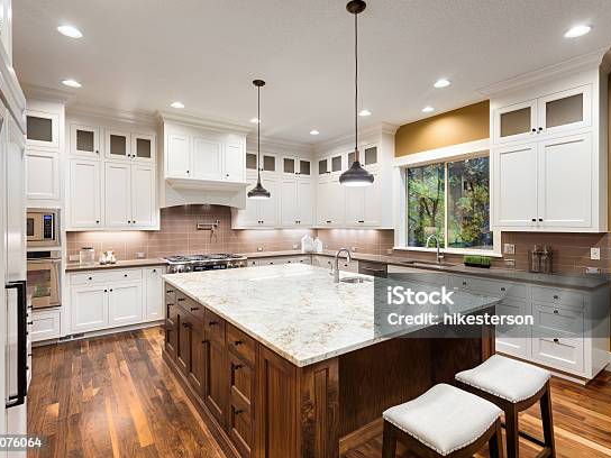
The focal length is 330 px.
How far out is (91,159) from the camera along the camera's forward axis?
4.37 metres

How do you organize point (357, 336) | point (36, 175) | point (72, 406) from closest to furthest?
point (357, 336)
point (72, 406)
point (36, 175)

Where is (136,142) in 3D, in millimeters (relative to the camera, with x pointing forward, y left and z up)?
(4675, 2332, 1203)

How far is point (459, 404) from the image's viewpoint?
1490 millimetres

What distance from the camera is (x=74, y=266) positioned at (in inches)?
164

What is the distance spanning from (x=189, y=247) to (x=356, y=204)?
2.76m

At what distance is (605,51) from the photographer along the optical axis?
2.76 meters

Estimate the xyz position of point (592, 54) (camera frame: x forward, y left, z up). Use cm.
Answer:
(283, -247, 150)

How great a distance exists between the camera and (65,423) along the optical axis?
95.5 inches

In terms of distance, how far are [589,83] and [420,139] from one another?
202 centimetres

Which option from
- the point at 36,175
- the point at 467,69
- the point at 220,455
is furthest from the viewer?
the point at 36,175

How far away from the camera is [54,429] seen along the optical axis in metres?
2.36

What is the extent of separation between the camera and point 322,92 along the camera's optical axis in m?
3.78

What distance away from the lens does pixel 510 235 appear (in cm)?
382

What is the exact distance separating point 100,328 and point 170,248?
1.40m

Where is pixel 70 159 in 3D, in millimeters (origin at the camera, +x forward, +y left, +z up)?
(4226, 2923, 859)

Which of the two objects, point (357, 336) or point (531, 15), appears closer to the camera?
point (357, 336)

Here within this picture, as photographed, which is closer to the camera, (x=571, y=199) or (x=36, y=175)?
(x=571, y=199)

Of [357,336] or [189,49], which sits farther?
[189,49]

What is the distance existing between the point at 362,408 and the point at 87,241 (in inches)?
166

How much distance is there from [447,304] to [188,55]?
2.90 m

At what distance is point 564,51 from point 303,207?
4.31m

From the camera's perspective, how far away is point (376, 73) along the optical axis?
10.8ft
